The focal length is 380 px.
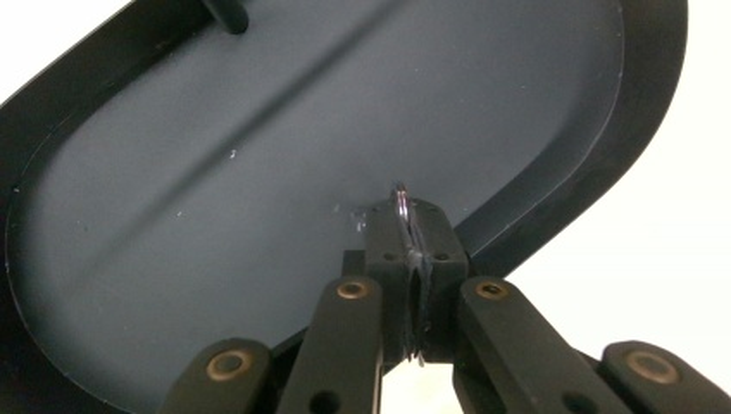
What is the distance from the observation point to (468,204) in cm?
16.9

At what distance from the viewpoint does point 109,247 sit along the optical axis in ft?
0.50

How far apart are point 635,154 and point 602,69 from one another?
0.05 metres

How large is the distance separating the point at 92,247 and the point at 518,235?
7.12 inches

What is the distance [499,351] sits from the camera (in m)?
0.06

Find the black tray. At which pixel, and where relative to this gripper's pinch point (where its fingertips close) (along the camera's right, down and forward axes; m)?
[214,173], offset (-0.072, -0.022, 0.042)

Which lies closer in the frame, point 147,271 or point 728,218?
point 147,271

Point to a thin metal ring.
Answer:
(400, 200)

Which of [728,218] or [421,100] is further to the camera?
[728,218]

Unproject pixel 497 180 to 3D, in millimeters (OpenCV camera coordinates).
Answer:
(60, -12, 170)

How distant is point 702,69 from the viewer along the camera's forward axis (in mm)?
177

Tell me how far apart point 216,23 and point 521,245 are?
0.510 feet

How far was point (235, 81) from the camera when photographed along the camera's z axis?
153mm

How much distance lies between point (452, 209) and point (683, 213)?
0.389 ft

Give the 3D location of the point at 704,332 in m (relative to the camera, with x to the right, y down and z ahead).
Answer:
(0.173, 0.064, 0.190)

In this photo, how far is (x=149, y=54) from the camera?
0.15m

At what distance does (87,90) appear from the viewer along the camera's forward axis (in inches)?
5.51

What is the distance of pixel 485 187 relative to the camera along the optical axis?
0.556 ft

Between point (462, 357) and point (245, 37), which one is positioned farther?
point (245, 37)
